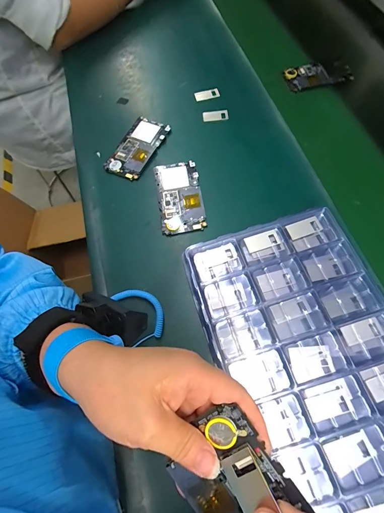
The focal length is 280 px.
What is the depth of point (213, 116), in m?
0.490
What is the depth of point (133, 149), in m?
0.462
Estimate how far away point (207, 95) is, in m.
0.514
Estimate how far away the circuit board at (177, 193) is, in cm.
42.5
